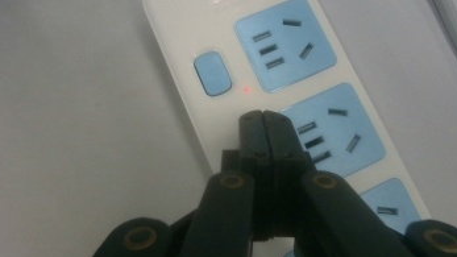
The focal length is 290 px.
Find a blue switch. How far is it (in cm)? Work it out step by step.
Position in the image: (212, 75)
Endpoints: (204, 54), (222, 94)
Span in pixels = √((222 − 204)² + (94 − 54)²) = 44 px
Real span ≈ 1.8 cm
Distance = focal length × real span / span in pixels = 290 × 1.8 / 44 = 11.9 cm
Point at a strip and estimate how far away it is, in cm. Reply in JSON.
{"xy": [175, 17], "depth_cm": 12.0}
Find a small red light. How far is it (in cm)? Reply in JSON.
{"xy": [245, 90], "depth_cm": 11.6}
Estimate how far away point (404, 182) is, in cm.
11.2
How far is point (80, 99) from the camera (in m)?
0.141
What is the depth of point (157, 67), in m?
0.145
